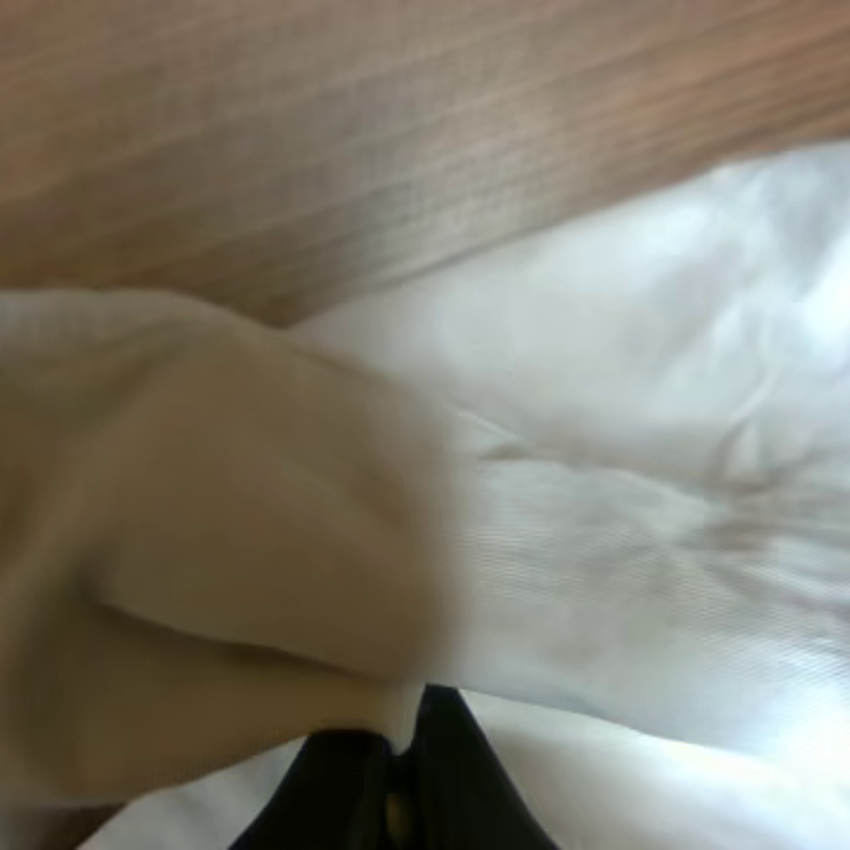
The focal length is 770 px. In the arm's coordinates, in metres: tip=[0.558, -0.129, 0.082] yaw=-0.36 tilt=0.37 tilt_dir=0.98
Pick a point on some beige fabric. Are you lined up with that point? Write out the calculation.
Beige fabric: pixel (119, 567)
Where the gripper would land: (370, 540)
Error right in the picture ≈ -0.055 m
Error up in the picture ≈ -0.005 m
Picture right, in the arm's axes = (cos(yaw), sin(yaw)) = (cos(-0.36), sin(-0.36)) = (0.936, -0.352)
Picture up, in the arm's axes = (-sin(yaw), cos(yaw)) = (0.352, 0.936)
Move = error right * picture right + error up * picture up = -0.055 * (0.936, -0.352) + (-0.005) * (0.352, 0.936) = (-0.053, 0.015) m
Goal = tip + move = (0.558, -0.129) + (-0.053, 0.015) = (0.505, -0.114) m
Length of the move = sqrt((-0.053)^2 + 0.015^2) = 0.055 m
Lined up (within 0.02 m)? 0.055 >= 0.02, so no
